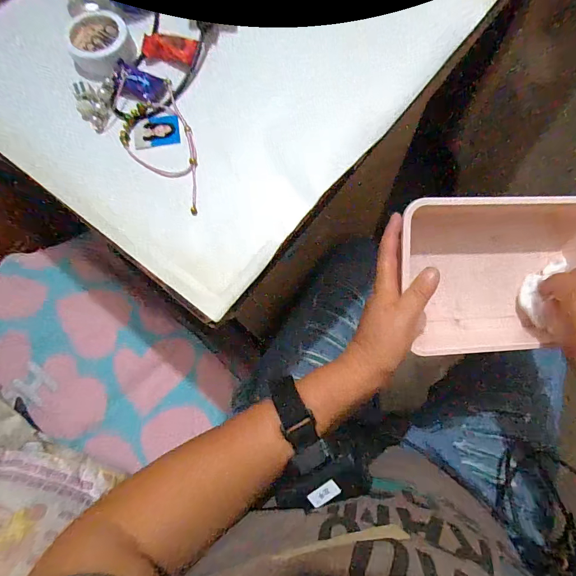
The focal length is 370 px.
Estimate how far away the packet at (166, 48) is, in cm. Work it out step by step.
Endpoints: (142, 43), (197, 54)
Actual span ≈ 4.8 cm
Apparent span = sqrt((197 - 142)^2 + (54 - 43)^2) = 56 px
Distance from the camera = focal length * actual span / apparent span = 370 * 4.8 / 56 = 31.7 cm
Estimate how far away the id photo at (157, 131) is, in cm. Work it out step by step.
Endpoints: (133, 133), (180, 133)
Actual span ≈ 3.8 cm
Apparent span = 180 - 133 = 47 px
Distance from the camera = focal length * actual span / apparent span = 370 * 3.8 / 47 = 29.9 cm
